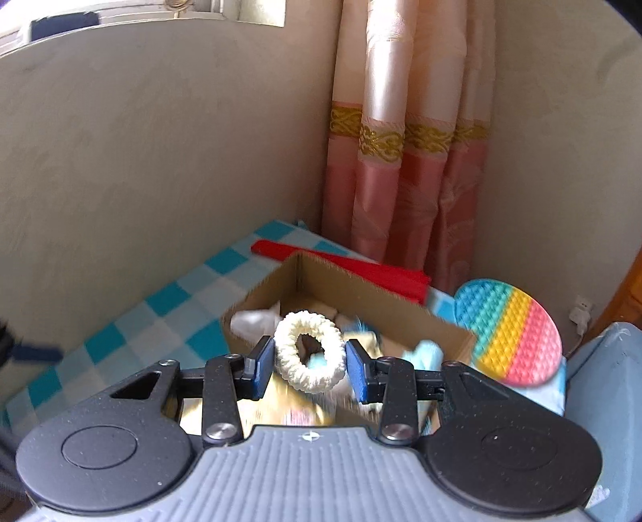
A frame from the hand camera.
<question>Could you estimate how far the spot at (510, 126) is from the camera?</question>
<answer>Roughly 0.699 m from the viewpoint.</answer>
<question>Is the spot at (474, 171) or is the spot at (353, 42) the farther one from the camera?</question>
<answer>It would be the spot at (474, 171).</answer>
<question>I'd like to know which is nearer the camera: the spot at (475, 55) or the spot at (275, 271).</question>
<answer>The spot at (275, 271) is closer to the camera.</answer>
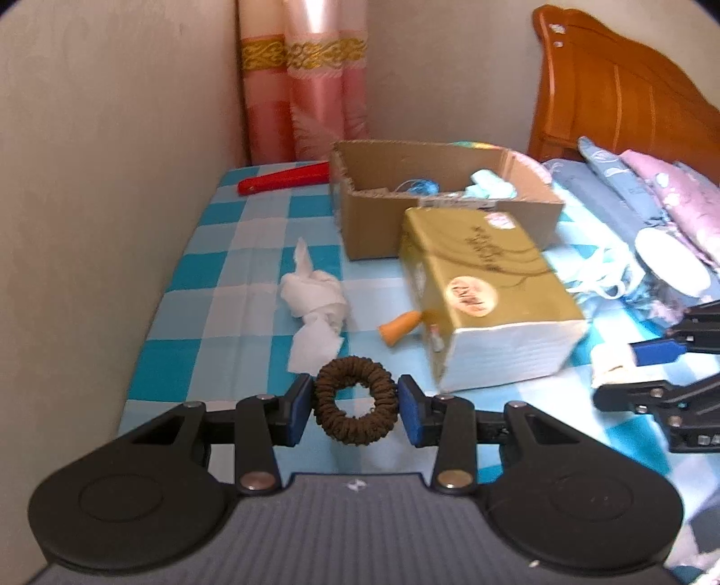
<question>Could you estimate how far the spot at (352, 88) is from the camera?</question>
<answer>Roughly 0.552 m from the viewpoint.</answer>
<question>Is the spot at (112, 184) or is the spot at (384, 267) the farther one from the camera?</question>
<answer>It would be the spot at (384, 267).</answer>
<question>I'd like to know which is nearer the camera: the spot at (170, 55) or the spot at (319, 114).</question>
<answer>The spot at (170, 55) is closer to the camera.</answer>
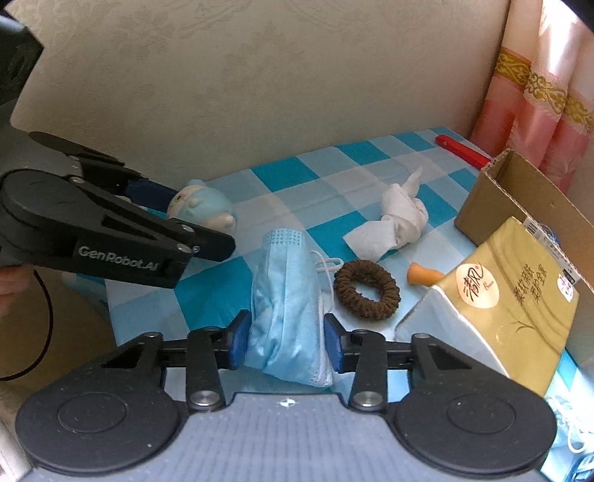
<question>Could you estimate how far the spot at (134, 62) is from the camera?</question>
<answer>Roughly 0.144 m from the viewpoint.</answer>
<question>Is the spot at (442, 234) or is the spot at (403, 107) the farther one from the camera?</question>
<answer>It would be the spot at (403, 107).</answer>
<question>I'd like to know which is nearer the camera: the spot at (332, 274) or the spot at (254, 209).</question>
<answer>The spot at (332, 274) is closer to the camera.</answer>
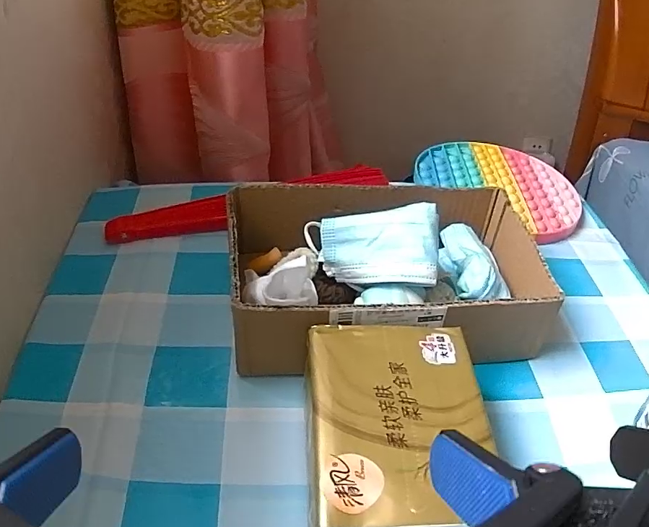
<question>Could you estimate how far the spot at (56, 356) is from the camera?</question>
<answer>Roughly 0.356 m from the viewpoint.</answer>
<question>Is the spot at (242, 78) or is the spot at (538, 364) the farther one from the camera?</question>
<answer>It would be the spot at (242, 78).</answer>
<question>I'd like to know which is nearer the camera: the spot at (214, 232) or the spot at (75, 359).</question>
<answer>The spot at (75, 359) is closer to the camera.</answer>
